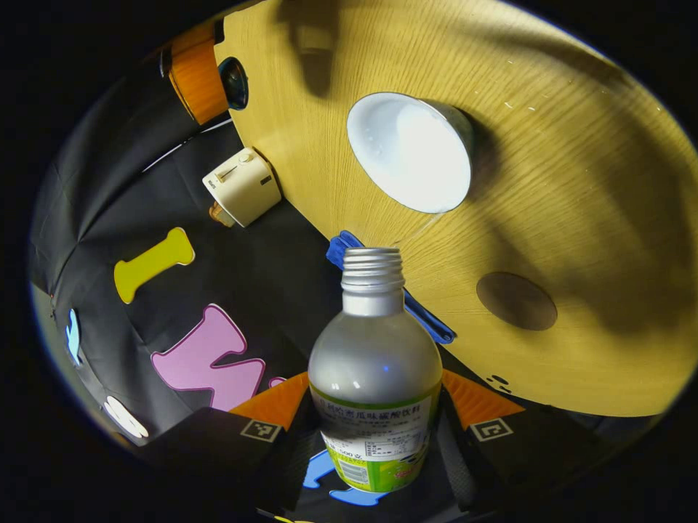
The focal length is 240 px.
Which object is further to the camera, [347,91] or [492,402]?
[347,91]

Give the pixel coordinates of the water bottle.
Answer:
(375,378)

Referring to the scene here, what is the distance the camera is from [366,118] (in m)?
0.107

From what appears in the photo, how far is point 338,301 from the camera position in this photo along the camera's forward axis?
1.835ft

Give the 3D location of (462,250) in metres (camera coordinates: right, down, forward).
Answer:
(0.114, -0.012, 0.214)

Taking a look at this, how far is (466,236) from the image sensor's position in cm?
19.4

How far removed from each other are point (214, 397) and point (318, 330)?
1.140ft

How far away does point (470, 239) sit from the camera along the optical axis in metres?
0.192

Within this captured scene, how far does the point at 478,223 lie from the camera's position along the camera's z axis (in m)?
0.170

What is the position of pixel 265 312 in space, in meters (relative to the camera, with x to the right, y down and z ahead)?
(-0.204, 0.139, 0.526)

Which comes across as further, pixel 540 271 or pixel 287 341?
pixel 287 341

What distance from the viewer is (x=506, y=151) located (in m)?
0.101

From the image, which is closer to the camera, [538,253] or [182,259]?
[538,253]

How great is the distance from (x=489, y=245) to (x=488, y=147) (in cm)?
10.1

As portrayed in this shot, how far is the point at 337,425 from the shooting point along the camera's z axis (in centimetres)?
8.3

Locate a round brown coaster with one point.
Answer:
(516, 301)

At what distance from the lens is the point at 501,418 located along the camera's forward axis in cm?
5.9

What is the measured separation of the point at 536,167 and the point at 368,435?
18.3cm

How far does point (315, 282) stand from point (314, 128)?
0.409m
